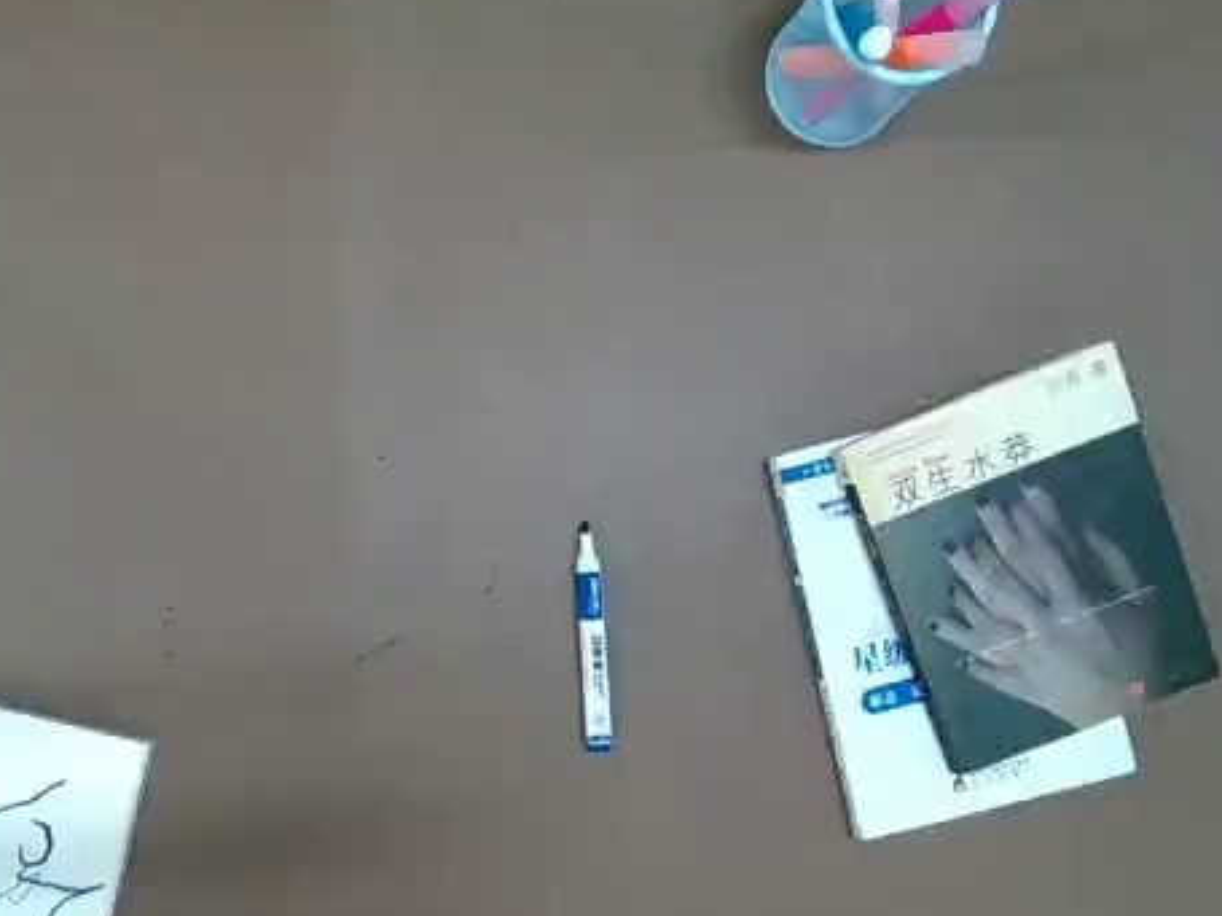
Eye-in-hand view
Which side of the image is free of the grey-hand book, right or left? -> left
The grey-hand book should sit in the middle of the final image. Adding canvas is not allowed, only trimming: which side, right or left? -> left
